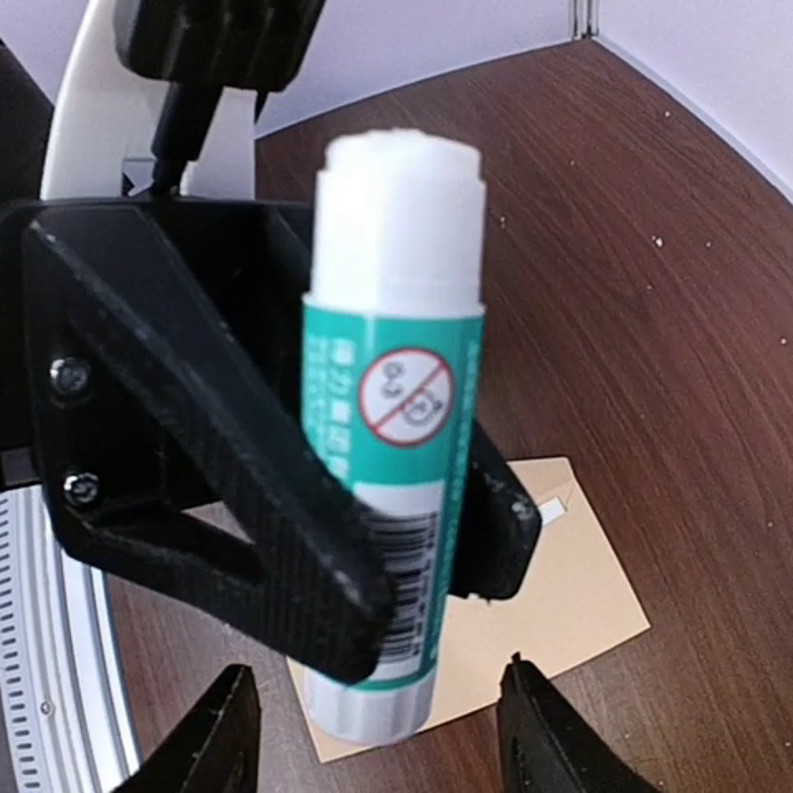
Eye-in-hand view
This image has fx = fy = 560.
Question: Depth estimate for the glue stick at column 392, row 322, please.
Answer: 5.2 centimetres

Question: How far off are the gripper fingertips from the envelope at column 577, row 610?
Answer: 26.5 centimetres

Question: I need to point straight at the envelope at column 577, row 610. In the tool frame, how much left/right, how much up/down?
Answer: Right 12.5 centimetres, down 16.1 centimetres

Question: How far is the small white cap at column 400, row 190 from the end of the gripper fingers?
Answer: 8.4 centimetres

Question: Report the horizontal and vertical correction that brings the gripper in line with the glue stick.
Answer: Right 0.0 centimetres, up 7.2 centimetres

